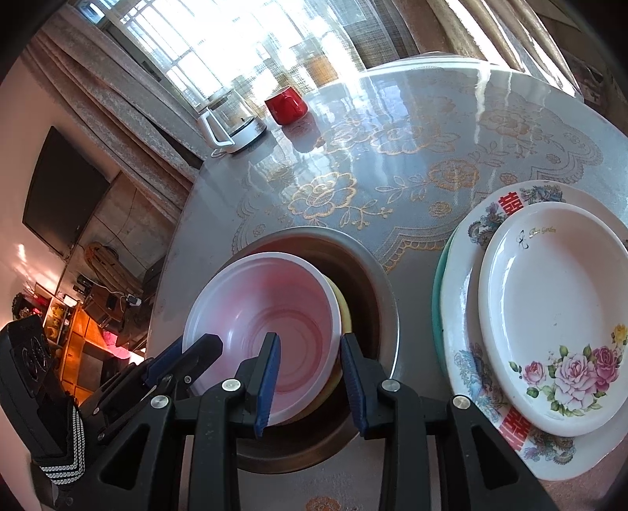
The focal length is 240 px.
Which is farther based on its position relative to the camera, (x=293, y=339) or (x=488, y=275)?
(x=293, y=339)

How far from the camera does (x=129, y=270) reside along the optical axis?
4.753ft

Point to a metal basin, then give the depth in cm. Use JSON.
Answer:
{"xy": [377, 283], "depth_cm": 13.1}

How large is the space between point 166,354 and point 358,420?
14.4 cm

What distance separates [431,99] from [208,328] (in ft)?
1.599

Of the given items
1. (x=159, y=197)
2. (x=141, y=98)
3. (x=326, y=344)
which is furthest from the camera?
(x=159, y=197)

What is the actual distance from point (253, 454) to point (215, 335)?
8.3 cm

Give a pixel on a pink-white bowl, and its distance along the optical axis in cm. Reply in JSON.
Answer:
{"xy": [267, 311], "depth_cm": 18.4}

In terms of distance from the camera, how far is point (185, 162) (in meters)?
0.872

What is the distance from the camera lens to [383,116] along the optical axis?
33.9 cm

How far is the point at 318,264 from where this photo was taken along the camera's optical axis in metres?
0.179

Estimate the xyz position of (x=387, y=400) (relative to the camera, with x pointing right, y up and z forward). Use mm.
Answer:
(27, -43, 70)

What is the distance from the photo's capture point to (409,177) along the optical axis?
0.235 metres

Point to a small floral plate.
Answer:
[550,299]

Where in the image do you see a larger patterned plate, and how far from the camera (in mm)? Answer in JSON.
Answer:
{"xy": [471, 252], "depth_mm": 125}

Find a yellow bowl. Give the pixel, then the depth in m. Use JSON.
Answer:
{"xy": [345, 311], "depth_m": 0.135}

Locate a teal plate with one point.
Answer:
[438, 291]

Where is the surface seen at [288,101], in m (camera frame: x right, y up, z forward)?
(-0.047, 0.408, 0.462)

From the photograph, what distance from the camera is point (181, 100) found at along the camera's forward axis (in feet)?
2.479

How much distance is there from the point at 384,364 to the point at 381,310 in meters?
0.029

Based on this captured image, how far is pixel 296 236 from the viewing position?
185 millimetres

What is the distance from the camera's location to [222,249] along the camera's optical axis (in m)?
0.339

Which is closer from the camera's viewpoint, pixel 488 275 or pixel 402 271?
pixel 488 275
